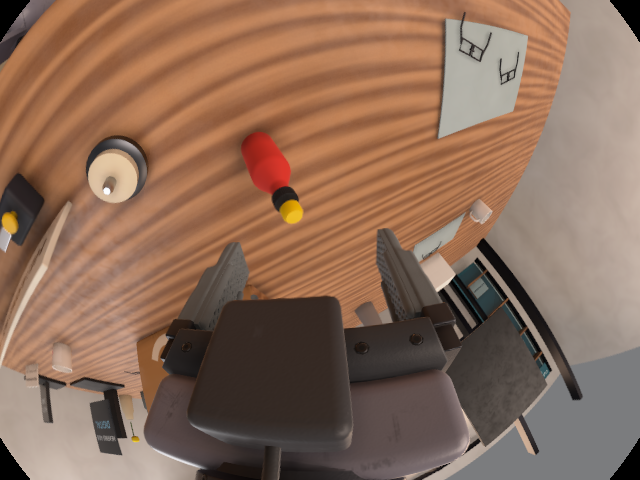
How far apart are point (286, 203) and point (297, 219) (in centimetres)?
2.0

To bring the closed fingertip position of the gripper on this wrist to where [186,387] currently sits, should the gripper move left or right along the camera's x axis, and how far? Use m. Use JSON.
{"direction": "left", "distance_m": 0.033}

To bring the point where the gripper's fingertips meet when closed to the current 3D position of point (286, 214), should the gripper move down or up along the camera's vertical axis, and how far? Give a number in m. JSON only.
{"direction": "up", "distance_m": 0.034}

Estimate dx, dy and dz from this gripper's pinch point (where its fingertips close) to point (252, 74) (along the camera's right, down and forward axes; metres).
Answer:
(-0.082, -0.228, 0.078)

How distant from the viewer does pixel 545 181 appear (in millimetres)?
1340

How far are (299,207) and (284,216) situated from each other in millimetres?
18

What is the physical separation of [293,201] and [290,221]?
0.068 ft

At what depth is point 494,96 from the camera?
42.1 cm

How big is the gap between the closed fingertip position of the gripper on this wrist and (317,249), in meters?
0.456

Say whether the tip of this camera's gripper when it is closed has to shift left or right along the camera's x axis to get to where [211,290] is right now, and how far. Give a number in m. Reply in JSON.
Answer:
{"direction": "left", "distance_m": 0.050}

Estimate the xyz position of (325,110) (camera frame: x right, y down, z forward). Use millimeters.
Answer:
(9, -209, 324)

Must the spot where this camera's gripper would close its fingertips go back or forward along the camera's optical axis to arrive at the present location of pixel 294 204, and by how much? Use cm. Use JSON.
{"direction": "forward", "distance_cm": 6.6}

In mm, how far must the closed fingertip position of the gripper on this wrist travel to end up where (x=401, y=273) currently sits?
71

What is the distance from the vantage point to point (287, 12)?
7.17 inches

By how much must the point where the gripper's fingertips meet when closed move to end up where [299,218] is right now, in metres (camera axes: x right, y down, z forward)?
(-0.013, -0.031, 0.074)

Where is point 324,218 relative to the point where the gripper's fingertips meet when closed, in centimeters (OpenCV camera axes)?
(1.8, -5.9, 37.1)

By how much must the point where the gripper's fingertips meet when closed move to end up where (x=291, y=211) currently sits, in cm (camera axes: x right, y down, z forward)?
(-2.0, -3.7, 6.2)

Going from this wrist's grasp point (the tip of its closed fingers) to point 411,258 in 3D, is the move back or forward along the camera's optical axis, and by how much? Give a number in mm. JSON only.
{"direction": "back", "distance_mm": 43}

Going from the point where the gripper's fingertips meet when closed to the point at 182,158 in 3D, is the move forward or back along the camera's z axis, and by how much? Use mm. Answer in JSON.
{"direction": "forward", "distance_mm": 119}

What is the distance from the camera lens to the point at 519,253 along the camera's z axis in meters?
2.040
